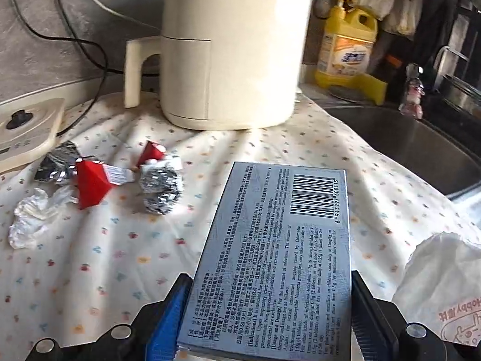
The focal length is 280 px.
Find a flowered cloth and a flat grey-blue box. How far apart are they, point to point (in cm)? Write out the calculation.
Flowered cloth: pixel (39, 300), depth: about 16.0 cm
Flat grey-blue box: pixel (276, 259), depth: about 11.2 cm
Offset across the image: about 19.3 cm
Depth offset = 16.0 - 11.2 = 4.8 cm
Total distance = sqrt(offset across the image^2 + depth offset^2) = sqrt(19.3^2 + 4.8^2) = 19.9 cm
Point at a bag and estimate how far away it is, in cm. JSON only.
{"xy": [464, 287], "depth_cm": 14.4}
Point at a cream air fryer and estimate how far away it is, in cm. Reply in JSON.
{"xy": [231, 41], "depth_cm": 29.8}
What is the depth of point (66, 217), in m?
0.23
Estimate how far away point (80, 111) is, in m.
0.39
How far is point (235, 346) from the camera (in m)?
0.09
